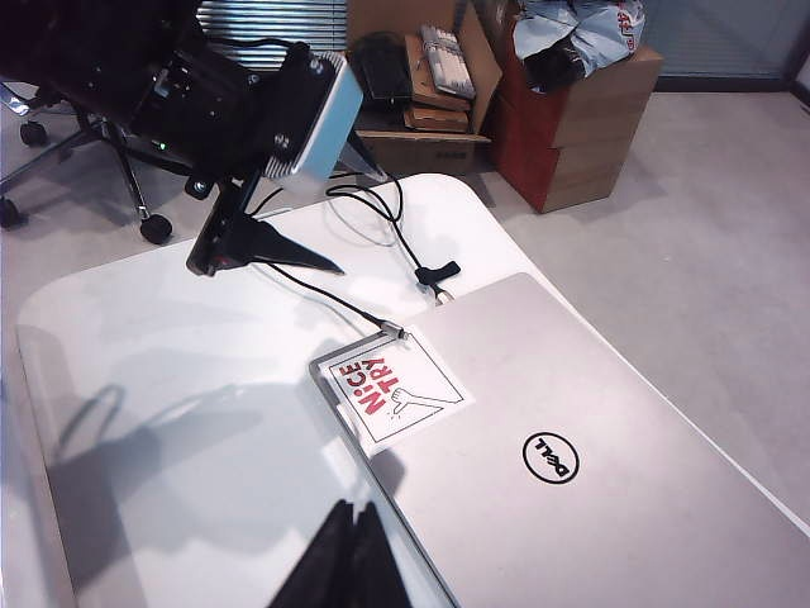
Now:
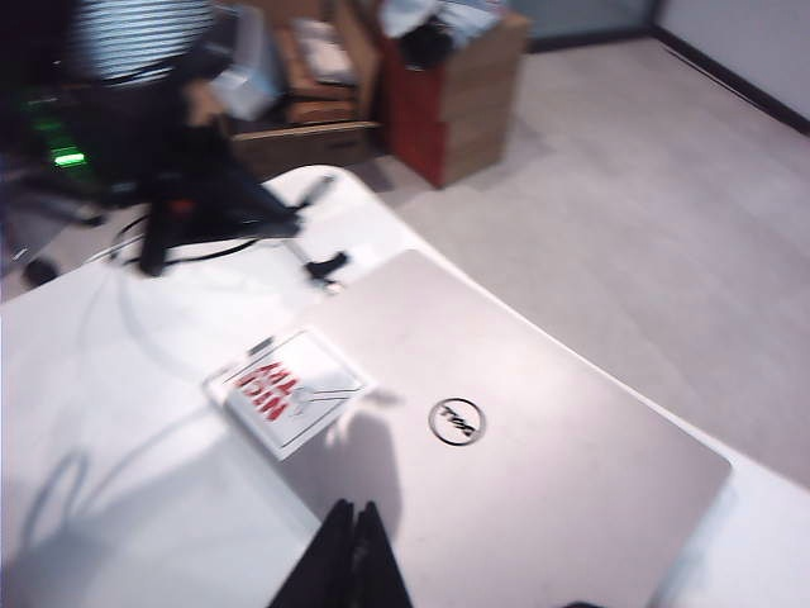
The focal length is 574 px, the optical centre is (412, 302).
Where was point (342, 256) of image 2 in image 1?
[454, 267]
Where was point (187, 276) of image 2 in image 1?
hidden
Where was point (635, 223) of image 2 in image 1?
[742, 284]
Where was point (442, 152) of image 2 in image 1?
[550, 178]
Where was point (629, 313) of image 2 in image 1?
[719, 377]
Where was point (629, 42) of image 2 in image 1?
[764, 96]
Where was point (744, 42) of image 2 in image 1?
out of view
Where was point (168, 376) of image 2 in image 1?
[278, 352]
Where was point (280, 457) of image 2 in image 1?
[372, 452]
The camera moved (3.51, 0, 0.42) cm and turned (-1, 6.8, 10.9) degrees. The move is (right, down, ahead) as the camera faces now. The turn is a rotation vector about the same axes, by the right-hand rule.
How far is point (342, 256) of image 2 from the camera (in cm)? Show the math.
Same point in image 1: (454, 267)
Lens distortion: small
With the camera's turn undone = (454, 267) rotated by (1, -6.8, -10.9) degrees = (378, 256)
Parallax in x = 378 - 342 = 36 px
Pixels from centre = 378 - 412 = -34 px
Depth = (focal length · move right - pixels from centre · move ahead) / parallax = (574 · 3.51 - (-34) · 0.42) / 36 = (2014.74 - (-14.28)) / 36 = 2029.02 / 36 = 56.4 cm
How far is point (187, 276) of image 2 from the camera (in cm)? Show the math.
Same point in image 1: hidden, so can't triangulate
Depth by eye ≈ 53.8 cm
